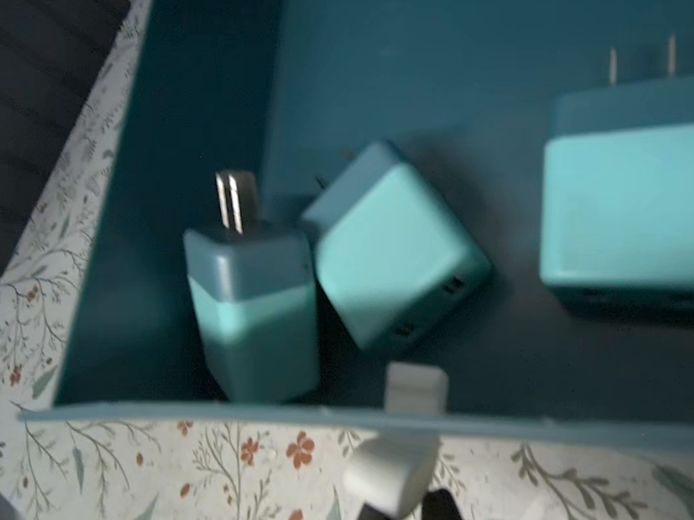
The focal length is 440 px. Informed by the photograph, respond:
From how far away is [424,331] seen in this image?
0.125m

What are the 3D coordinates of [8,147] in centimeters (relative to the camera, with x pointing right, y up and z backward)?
(-37.7, 11.9, -57.2)

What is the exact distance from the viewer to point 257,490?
0.790ft

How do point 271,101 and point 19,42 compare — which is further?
point 19,42

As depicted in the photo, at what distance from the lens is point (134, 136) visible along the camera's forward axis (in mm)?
150

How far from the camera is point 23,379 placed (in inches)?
16.74

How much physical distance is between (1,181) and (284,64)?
1.724 ft

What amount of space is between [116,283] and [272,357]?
5.1cm

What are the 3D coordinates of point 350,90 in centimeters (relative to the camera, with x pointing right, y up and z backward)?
(0.3, 5.6, -15.9)

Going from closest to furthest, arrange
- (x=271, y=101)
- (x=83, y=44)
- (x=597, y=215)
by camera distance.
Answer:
1. (x=597, y=215)
2. (x=271, y=101)
3. (x=83, y=44)

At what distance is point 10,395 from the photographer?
0.427 metres

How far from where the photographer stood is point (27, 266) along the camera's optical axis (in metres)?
0.502

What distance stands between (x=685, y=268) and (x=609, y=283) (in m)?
0.015

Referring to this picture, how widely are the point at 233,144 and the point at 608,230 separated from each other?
0.133 meters

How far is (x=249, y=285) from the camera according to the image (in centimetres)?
12.6

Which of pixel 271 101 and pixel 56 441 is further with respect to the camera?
pixel 56 441

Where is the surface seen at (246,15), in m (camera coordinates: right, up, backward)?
(-0.036, 0.086, -0.174)

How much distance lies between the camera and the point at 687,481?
0.134 meters

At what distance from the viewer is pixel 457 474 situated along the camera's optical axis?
182 millimetres

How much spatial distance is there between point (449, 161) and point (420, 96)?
0.079 feet

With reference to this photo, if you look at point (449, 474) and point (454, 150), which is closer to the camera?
point (454, 150)

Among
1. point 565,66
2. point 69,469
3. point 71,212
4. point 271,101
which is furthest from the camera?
point 71,212

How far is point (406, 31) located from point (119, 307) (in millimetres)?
122
